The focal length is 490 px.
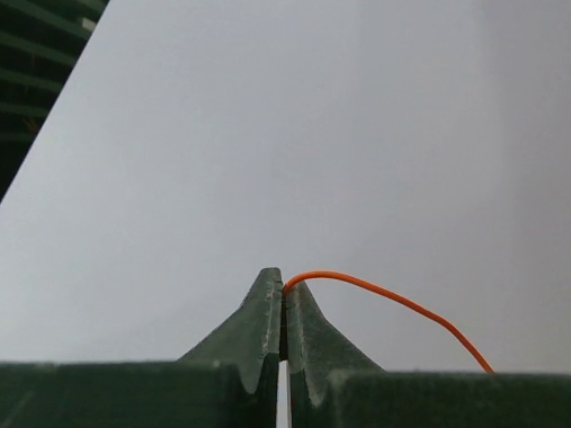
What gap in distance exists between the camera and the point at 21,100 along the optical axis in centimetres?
236.2

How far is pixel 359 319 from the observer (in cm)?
57.7

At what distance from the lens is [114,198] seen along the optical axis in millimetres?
601

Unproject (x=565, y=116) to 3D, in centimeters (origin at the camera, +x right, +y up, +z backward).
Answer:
(30.5, 10.6, -52.5)

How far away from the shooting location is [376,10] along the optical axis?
1.778ft

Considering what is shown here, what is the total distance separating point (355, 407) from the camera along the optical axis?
0.113 feet

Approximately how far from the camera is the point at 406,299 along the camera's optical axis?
0.57m

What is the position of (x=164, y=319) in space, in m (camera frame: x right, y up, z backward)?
(-0.151, -0.132, -0.607)

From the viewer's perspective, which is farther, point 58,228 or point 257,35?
point 58,228

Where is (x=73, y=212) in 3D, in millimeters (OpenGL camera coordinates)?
(-266, 2, -609)

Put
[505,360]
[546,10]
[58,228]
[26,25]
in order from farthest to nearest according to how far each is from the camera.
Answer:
1. [26,25]
2. [58,228]
3. [505,360]
4. [546,10]

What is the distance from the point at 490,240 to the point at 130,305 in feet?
1.45

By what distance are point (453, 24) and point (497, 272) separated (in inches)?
11.04

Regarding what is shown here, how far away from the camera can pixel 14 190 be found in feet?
2.02

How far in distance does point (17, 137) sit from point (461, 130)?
2470 millimetres

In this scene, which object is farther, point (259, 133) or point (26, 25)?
point (26, 25)

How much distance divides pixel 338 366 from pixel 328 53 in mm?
517

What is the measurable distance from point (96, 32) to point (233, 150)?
21.9 centimetres

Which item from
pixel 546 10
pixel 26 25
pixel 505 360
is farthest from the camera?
pixel 26 25

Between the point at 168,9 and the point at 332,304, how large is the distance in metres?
0.40

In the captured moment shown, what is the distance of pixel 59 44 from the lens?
2.34 metres

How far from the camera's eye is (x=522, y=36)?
1.717ft

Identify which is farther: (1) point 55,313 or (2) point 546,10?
(1) point 55,313
